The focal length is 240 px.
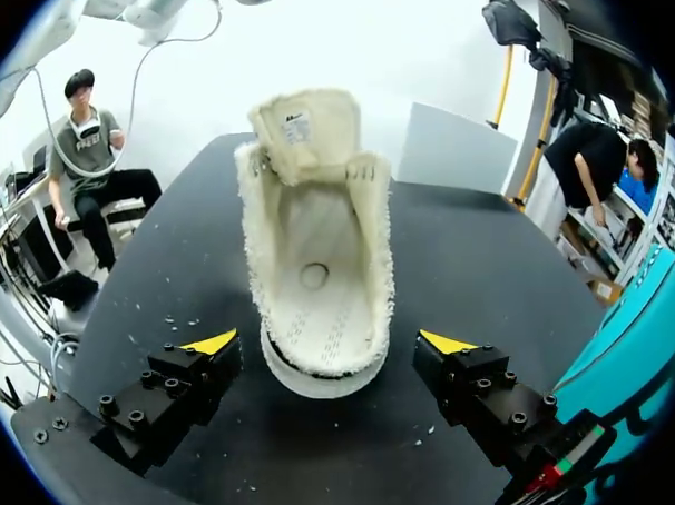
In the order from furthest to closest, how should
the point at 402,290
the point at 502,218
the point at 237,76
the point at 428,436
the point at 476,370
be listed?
the point at 237,76 > the point at 502,218 > the point at 402,290 > the point at 428,436 > the point at 476,370

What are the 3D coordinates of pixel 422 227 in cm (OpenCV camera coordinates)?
(10.4, -3.1, 27.5)

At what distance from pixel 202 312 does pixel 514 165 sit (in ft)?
7.78

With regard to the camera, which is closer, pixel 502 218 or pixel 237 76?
pixel 502 218

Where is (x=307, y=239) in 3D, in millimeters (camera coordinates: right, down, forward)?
(-24, -10, 189)

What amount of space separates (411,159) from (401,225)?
0.16 metres

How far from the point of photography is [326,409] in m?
0.11

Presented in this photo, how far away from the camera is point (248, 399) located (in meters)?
0.11

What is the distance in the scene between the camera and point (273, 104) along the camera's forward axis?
5.94 inches

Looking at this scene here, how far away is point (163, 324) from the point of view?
0.438 feet

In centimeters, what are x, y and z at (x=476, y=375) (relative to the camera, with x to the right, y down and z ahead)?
(4.8, 4.2, 6.3)

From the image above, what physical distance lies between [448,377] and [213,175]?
0.40m

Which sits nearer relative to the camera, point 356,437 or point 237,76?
point 356,437

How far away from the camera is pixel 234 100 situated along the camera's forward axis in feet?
3.71

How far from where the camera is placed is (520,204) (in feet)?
5.10

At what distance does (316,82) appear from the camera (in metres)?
1.18

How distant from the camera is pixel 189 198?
0.901 ft

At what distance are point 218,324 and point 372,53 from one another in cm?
163.0

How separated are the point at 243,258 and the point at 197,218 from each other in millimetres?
101

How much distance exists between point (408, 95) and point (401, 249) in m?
1.56

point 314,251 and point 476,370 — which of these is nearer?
point 476,370

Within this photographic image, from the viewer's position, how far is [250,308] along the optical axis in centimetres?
15.9

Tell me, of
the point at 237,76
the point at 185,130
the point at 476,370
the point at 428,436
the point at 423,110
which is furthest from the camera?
the point at 185,130
